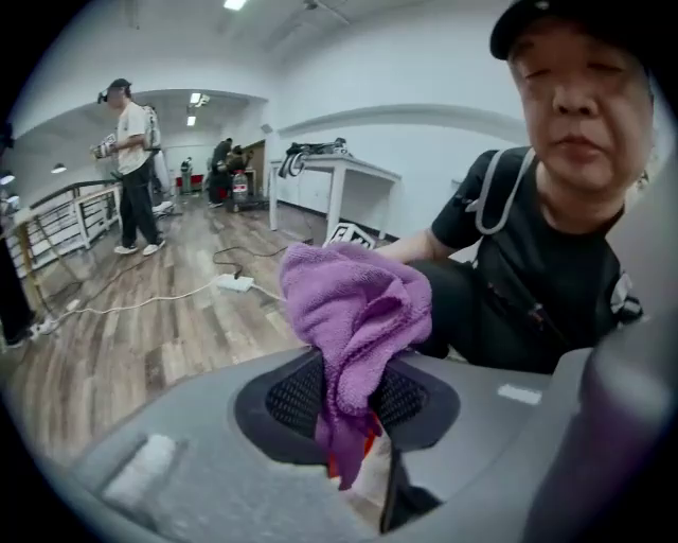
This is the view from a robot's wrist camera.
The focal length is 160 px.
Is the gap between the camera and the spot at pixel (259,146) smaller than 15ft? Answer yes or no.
Yes
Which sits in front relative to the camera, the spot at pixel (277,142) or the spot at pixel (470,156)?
spot at pixel (470,156)
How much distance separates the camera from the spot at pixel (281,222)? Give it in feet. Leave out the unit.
6.7
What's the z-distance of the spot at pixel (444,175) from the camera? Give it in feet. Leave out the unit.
4.2
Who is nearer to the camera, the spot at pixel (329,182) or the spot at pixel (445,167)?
spot at pixel (445,167)
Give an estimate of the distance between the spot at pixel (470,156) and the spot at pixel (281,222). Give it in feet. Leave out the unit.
7.4
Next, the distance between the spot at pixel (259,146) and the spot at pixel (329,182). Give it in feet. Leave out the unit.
7.3
